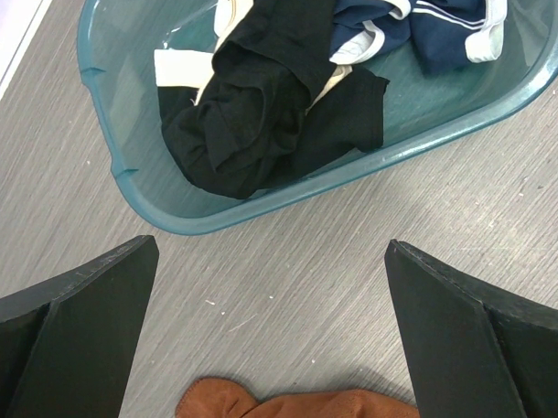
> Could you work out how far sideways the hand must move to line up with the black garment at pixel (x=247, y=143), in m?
0.017 m to the left.
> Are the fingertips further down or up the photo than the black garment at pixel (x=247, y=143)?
Down.
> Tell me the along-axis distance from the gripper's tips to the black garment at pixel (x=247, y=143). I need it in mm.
129 mm.
